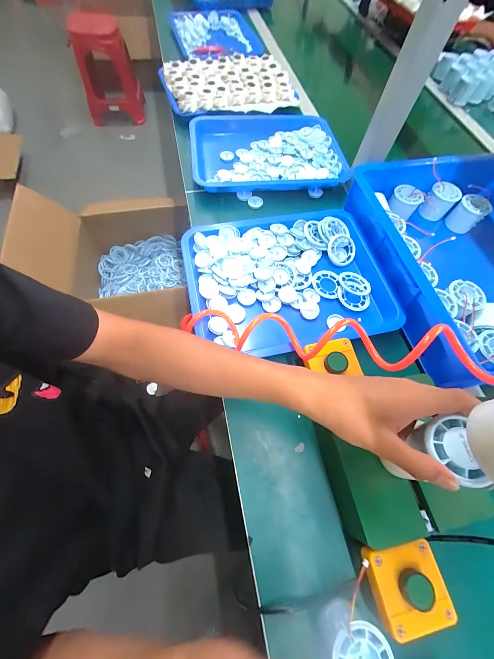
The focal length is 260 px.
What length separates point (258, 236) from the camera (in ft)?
1.550

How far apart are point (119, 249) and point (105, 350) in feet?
3.090

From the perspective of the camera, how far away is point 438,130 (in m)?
0.870

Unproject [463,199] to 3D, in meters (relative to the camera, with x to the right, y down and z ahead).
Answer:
(0.427, -0.258, 0.522)

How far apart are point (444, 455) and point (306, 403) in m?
0.119

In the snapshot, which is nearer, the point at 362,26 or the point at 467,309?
the point at 467,309

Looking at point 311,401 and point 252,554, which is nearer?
point 311,401

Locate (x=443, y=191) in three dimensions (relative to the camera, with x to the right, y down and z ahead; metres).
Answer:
(0.389, -0.273, 0.522)

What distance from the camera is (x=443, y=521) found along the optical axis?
285 mm

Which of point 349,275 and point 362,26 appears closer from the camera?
point 349,275

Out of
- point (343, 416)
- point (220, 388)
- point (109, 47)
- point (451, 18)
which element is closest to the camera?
point (343, 416)

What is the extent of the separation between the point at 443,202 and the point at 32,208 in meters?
1.166

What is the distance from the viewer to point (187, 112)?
25.11 inches

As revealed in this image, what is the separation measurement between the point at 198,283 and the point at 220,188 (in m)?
0.233

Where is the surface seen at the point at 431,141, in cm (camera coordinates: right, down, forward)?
(62.6, -63.7, 89.6)

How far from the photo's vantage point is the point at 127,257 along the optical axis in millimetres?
1096

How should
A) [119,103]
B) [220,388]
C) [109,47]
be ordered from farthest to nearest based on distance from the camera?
1. [119,103]
2. [109,47]
3. [220,388]

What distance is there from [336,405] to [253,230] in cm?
35.5

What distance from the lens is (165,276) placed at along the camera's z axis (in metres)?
1.071

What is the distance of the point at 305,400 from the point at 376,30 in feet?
5.395

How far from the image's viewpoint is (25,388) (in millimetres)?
232

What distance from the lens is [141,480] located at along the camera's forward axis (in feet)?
1.565

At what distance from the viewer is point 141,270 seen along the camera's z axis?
3.460 ft
